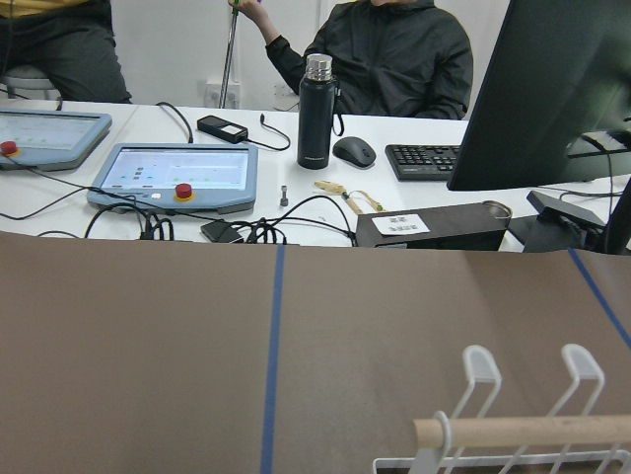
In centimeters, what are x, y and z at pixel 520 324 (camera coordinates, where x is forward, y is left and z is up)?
(52.1, -23.2, -10.1)

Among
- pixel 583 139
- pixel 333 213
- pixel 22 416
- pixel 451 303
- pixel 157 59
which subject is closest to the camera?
pixel 22 416

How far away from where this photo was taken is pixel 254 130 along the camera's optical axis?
110.9 cm

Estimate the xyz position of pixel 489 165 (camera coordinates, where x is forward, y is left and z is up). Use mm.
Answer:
(664, -251, 102)

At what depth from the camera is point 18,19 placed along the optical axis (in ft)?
4.292

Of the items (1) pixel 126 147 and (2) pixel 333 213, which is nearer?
(2) pixel 333 213

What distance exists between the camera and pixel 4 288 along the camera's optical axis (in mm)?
513

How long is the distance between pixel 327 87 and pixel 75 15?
0.970 metres

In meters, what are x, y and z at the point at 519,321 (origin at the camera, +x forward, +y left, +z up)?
(0.525, -0.233, -0.099)

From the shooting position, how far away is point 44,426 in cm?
39.2

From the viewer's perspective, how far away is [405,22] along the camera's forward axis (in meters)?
1.429

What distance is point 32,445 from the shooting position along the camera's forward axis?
37.8 cm

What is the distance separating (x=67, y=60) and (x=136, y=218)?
2.636 feet

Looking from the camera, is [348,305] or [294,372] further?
[348,305]

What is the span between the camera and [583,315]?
0.538 m

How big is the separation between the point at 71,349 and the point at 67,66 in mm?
1138

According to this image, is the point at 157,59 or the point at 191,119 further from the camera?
the point at 157,59

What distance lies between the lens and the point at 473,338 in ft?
1.642

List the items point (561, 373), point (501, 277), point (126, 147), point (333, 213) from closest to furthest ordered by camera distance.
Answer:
point (561, 373) → point (501, 277) → point (333, 213) → point (126, 147)

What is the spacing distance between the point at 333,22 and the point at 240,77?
941mm

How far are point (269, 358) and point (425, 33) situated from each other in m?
1.275

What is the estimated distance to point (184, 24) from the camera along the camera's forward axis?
7.155 ft

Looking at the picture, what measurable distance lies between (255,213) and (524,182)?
0.453 m
